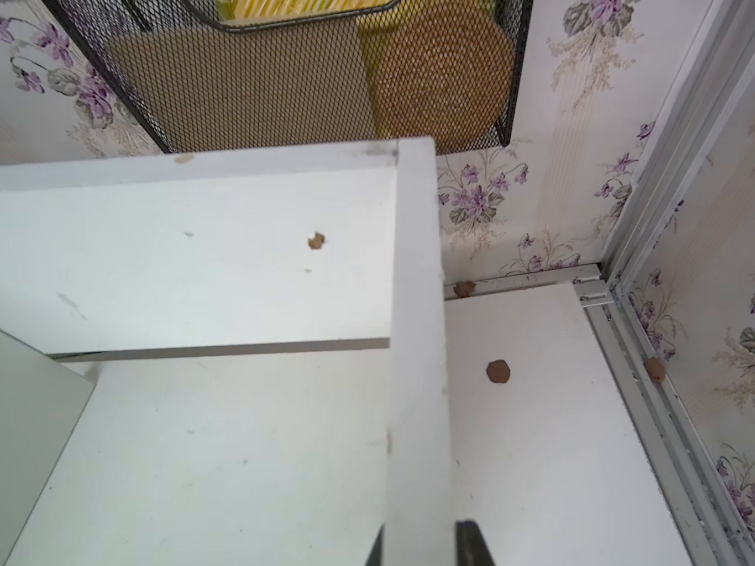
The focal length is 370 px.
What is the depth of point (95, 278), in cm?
13.9
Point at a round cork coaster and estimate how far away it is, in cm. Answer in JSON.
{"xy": [443, 79], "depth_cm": 26.2}
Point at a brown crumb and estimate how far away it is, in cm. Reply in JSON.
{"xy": [498, 371], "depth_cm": 46.6}
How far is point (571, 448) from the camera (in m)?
0.417
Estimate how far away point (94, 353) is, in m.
0.193
